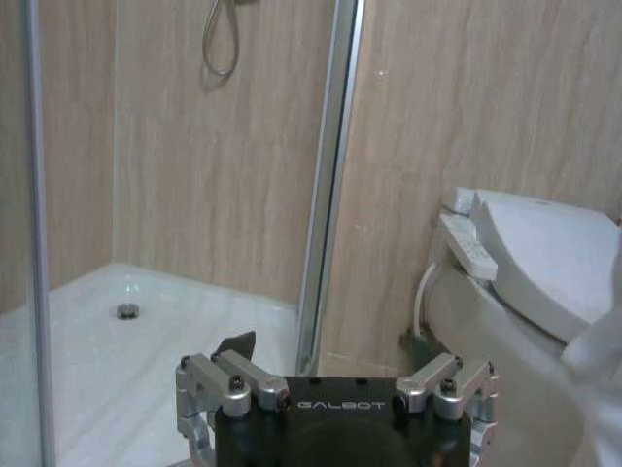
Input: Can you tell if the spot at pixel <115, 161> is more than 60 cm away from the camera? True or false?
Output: True
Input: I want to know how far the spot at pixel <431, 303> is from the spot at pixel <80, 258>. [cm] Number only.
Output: 120.7
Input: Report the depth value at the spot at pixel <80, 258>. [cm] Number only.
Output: 110.2
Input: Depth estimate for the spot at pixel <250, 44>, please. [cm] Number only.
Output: 113.8
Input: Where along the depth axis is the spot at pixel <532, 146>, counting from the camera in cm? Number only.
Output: 115.0
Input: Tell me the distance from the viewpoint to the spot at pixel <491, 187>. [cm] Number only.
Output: 116.7
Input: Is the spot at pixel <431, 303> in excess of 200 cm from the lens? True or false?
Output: False
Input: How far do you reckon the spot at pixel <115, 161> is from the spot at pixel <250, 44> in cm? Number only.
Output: 61.7
